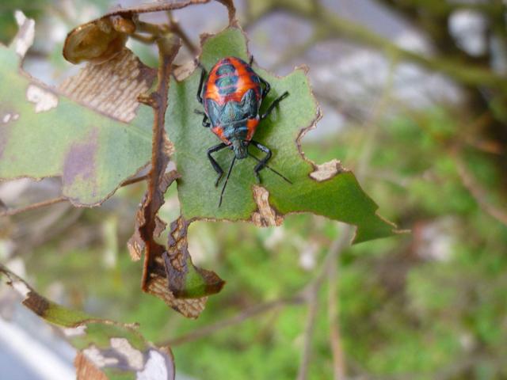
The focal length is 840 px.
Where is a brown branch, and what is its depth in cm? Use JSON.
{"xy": [156, 154], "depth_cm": 8.7}
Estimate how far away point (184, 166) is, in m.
0.092
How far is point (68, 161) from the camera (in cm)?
9.4
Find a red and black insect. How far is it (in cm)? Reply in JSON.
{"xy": [235, 111], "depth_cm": 10.6}
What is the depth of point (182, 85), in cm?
9.3
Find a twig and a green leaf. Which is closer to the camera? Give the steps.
Twig: at (232, 320), depth ≈ 12.3 cm
Green leaf: at (271, 135), depth ≈ 9.4 cm
Compare the depths: 9.4 < 12.3
Closer to the camera: green leaf
